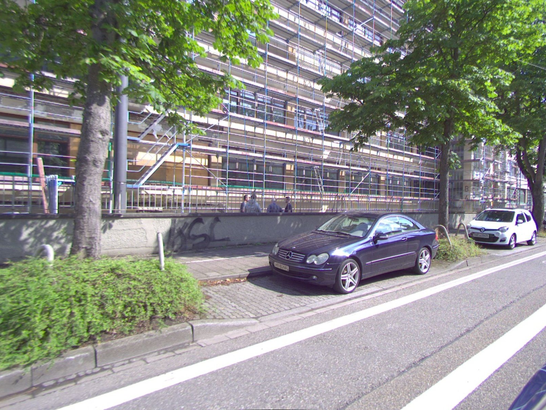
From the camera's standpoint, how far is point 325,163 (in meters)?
23.7

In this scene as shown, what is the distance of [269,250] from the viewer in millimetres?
6352

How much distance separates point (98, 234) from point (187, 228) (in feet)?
7.11

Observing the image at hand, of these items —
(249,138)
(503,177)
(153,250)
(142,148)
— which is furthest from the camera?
(503,177)

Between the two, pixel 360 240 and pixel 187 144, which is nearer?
pixel 360 240

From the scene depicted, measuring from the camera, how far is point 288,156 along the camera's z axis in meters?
23.5

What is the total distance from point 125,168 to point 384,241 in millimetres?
14204

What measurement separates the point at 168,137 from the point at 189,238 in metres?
10.6

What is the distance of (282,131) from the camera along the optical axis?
22.4 m

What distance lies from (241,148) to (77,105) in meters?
15.5

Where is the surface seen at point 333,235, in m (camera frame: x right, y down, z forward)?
(1.18, 0.57, 6.59)

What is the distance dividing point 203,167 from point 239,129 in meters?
3.35

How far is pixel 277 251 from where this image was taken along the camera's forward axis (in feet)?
20.0

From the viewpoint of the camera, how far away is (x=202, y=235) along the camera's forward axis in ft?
31.0

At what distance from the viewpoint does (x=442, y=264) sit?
8.65 metres

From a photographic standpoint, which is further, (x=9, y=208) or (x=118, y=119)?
(x=118, y=119)

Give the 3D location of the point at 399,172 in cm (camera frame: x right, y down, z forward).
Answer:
(1228, -310, 3276)

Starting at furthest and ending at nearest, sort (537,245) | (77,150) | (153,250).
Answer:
(77,150) → (537,245) → (153,250)

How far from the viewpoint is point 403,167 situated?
33074mm

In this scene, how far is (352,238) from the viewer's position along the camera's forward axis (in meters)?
6.36

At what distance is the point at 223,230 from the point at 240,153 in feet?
33.0

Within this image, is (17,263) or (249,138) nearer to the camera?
(17,263)

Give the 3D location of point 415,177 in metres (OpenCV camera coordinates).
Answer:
(13.87, -2.63, 32.79)
